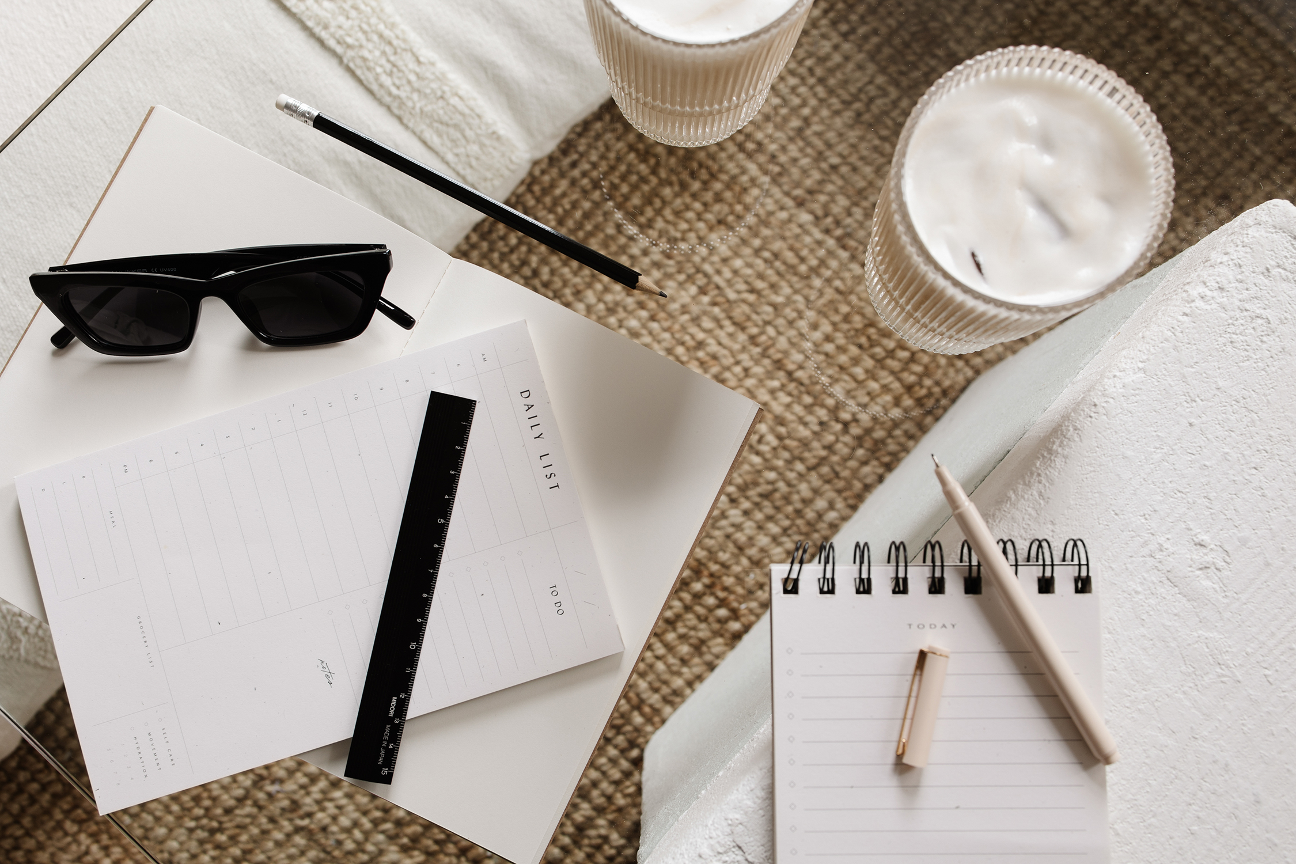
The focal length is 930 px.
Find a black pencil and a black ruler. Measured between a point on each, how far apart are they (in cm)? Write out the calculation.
Black pencil: at (469, 196), depth ≈ 39.6 cm
Black ruler: at (408, 587), depth ≈ 36.4 cm
Gap in the image plane ≈ 16.2 cm
Depth gap = 39.6 - 36.4 = 3.2 cm
Total distance = √(gap in the image plane² + depth gap²) = √(16.2² + 3.2²) = 16.5 cm
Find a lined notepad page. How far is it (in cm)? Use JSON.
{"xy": [302, 565], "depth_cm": 36.8}
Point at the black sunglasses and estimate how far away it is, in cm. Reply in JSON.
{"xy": [232, 277], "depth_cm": 37.9}
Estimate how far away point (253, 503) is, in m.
0.371
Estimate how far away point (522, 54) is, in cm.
45.1
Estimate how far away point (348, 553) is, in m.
0.368
